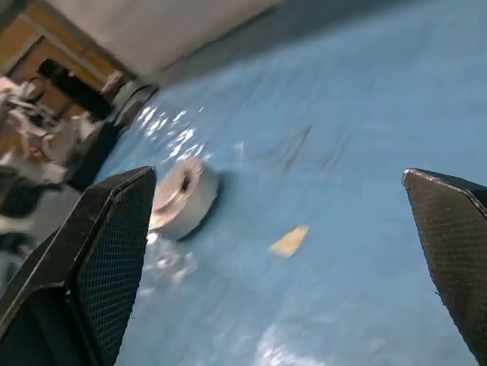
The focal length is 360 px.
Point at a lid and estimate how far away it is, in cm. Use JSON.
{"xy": [182, 196], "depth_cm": 39.5}
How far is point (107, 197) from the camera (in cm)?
7.6
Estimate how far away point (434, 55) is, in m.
0.307
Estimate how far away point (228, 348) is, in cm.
25.7
